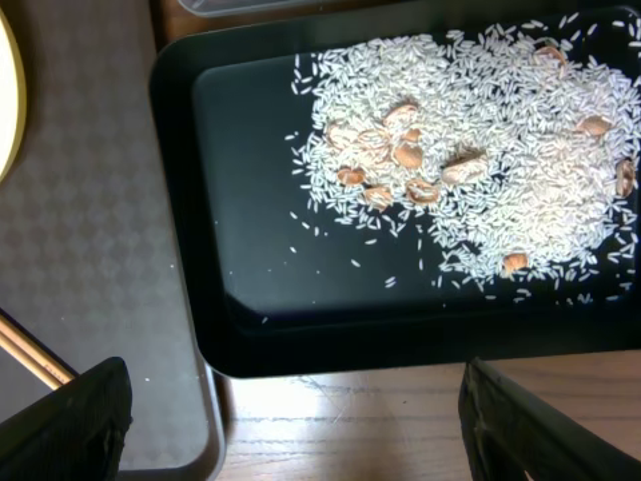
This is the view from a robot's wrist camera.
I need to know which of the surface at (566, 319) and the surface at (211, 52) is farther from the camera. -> The surface at (566, 319).
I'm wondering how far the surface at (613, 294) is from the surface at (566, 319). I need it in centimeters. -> ~3.2 cm.
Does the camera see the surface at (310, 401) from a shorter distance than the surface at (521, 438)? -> No.
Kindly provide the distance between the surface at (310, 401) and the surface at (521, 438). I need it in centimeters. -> ~23.6 cm.
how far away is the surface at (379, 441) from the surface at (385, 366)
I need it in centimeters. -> ~9.2 cm.
